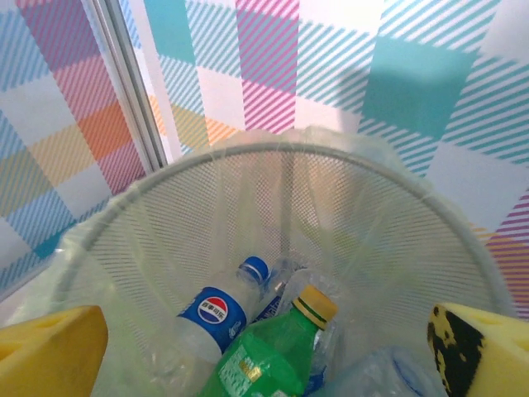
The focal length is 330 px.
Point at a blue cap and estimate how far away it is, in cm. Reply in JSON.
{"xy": [254, 265], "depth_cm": 36.6}
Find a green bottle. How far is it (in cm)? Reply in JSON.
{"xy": [265, 363], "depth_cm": 22.5}
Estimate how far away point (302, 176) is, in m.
0.298
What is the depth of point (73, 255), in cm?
20.9
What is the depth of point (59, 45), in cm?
49.0
